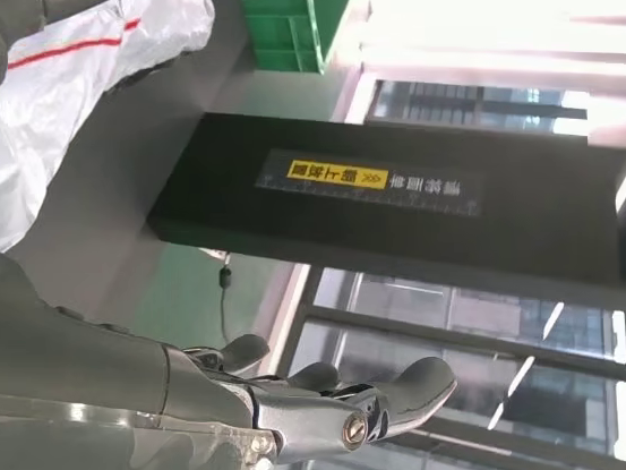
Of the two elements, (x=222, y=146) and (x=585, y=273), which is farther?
(x=222, y=146)

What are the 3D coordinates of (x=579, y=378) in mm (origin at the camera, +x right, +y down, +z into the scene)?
(1301, 703, 2317)

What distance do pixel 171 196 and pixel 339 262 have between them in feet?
0.508

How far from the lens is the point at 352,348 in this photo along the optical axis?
2.680 m

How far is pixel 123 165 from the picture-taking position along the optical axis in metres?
0.372

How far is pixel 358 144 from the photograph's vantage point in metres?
0.423

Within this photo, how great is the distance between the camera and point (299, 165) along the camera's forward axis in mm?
418

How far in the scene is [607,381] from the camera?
7.482 ft

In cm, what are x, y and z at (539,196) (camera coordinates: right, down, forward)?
(16.9, -2.9, 36.0)

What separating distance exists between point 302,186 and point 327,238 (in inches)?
2.24

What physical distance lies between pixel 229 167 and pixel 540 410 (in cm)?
235.8

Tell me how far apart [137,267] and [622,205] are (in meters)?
0.374

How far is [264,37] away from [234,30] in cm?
4.7

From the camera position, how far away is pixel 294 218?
0.387m

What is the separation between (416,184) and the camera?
0.387m

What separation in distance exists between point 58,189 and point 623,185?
1.290 feet

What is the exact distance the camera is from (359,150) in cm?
41.9

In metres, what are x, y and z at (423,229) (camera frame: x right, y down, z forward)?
(0.083, -0.004, 0.364)

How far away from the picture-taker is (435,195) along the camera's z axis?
377 millimetres
